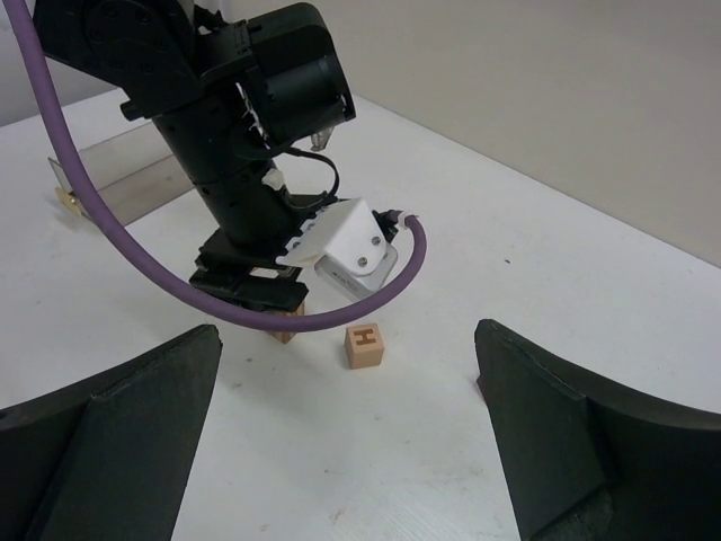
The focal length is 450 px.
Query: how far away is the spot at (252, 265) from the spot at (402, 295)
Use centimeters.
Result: About 21.0 centimeters
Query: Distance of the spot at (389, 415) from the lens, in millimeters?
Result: About 392 millimeters
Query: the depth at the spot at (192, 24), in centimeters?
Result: About 23.0 centimeters
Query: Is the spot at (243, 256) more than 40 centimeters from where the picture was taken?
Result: No
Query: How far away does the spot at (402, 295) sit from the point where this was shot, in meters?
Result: About 0.485 meters
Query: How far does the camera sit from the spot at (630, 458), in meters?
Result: About 0.064 meters
